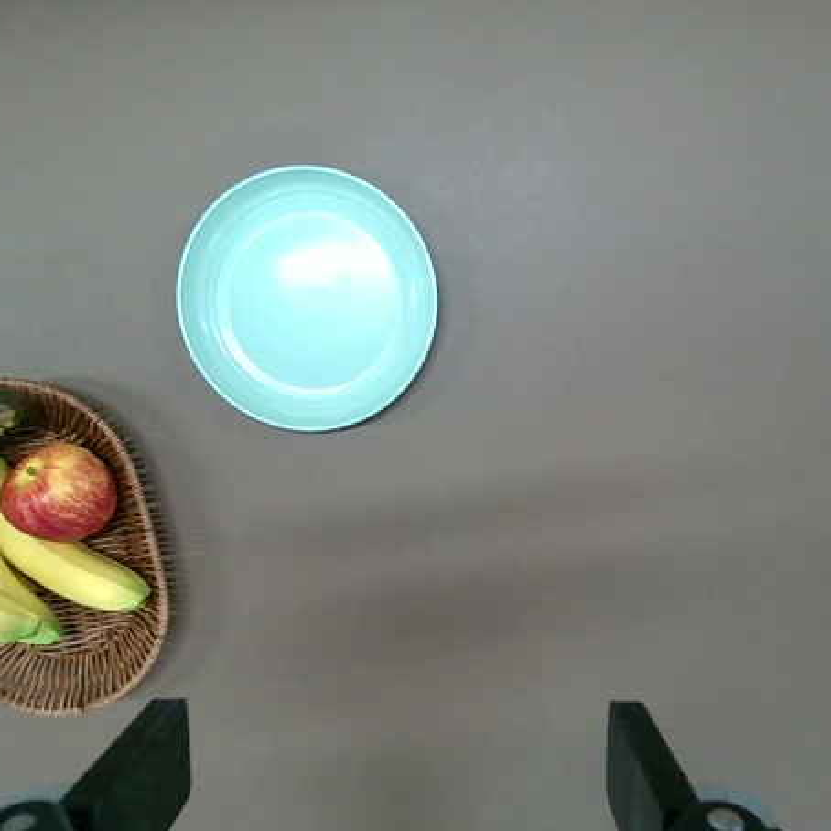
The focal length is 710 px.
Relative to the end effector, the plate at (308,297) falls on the left.
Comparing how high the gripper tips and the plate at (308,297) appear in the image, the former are lower.
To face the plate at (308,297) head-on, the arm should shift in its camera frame up.
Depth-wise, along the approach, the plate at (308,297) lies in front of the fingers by 15.9 inches.
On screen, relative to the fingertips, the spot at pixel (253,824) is lower.
